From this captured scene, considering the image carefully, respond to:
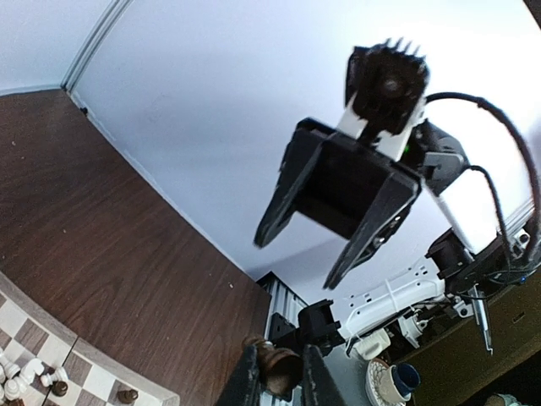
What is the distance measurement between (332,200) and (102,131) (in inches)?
24.20

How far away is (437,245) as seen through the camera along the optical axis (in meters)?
0.434

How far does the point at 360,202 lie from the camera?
19.4 cm

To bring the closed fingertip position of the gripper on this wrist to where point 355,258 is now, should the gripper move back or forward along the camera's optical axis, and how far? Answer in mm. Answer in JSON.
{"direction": "forward", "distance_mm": 50}

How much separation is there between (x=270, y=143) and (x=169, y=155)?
227 mm

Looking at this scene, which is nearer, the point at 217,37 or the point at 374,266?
the point at 217,37

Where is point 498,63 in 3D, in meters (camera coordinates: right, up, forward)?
(0.483, 0.324, 0.439)

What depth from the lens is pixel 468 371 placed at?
194.7cm

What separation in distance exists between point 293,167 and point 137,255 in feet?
1.185

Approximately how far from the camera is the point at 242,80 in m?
0.527

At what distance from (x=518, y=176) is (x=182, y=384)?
82.0 centimetres

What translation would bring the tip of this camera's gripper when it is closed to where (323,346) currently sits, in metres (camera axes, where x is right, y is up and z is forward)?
(0.073, -0.167, 0.334)

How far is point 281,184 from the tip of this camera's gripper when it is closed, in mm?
96

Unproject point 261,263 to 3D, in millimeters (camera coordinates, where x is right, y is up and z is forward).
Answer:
(-41, -128, 695)

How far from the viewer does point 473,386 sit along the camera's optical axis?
5.863 ft

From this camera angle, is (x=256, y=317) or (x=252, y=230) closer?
(x=256, y=317)

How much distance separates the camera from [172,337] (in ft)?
1.217

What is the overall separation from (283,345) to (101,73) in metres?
0.724

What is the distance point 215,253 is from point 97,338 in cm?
33.5

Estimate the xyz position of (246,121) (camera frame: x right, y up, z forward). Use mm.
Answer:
(-65, 183, 558)

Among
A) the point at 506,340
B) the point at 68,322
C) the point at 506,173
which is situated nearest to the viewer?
the point at 68,322

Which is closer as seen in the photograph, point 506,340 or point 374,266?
point 374,266

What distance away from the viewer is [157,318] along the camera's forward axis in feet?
1.223

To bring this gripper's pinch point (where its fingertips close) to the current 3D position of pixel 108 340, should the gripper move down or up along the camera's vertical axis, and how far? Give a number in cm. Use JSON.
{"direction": "down", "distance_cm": 10.8}

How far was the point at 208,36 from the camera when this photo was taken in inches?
19.53

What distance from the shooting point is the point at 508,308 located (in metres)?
2.026

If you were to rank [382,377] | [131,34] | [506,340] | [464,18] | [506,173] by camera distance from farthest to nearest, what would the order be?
1. [506,340]
2. [382,377]
3. [506,173]
4. [131,34]
5. [464,18]
